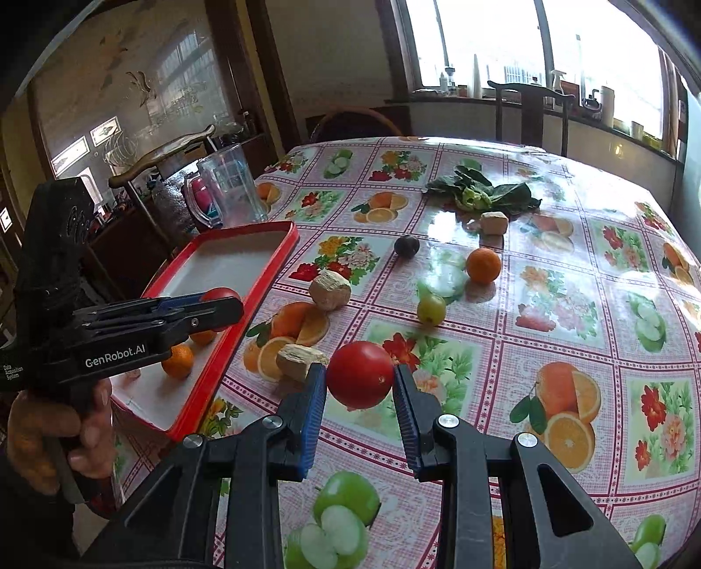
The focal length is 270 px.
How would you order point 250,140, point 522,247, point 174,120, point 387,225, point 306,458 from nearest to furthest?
point 306,458 → point 522,247 → point 387,225 → point 174,120 → point 250,140

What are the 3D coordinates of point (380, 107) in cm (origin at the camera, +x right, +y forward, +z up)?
(14.5, 137.7, 122.9)

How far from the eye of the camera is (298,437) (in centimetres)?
7.4

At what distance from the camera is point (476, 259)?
0.237 meters

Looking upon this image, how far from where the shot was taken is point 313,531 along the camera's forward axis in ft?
0.406

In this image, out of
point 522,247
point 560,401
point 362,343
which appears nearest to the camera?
point 362,343

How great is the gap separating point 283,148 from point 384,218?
5.641 ft

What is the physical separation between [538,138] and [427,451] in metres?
1.502

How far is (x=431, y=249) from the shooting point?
298 millimetres

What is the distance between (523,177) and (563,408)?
0.379 meters

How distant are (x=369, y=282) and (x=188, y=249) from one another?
320 millimetres

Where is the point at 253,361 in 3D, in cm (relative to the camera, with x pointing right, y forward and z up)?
(-9.6, 23.2, -5.6)

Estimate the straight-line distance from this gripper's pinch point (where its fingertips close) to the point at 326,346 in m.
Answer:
0.106

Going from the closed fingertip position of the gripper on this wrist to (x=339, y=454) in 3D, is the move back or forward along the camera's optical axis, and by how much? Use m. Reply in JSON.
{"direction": "forward", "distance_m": 0.033}

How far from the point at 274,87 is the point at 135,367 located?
6.410 feet

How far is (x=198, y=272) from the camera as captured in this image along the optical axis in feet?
1.193

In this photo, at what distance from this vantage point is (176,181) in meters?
0.637

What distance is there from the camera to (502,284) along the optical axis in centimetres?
24.3

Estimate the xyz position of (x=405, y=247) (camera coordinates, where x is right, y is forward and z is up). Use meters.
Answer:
(0.052, 0.284, 0.058)

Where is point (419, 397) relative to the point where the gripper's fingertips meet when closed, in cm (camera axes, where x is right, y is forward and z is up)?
(2.2, -3.7, 0.1)

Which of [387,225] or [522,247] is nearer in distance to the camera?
[522,247]

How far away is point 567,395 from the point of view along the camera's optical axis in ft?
0.494

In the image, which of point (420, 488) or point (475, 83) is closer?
point (420, 488)

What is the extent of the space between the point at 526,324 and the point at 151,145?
1.696 meters

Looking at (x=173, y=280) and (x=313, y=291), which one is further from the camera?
(x=173, y=280)

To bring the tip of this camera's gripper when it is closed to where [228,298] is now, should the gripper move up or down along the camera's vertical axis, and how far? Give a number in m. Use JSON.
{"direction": "up", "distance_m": 0.038}

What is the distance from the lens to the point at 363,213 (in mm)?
386
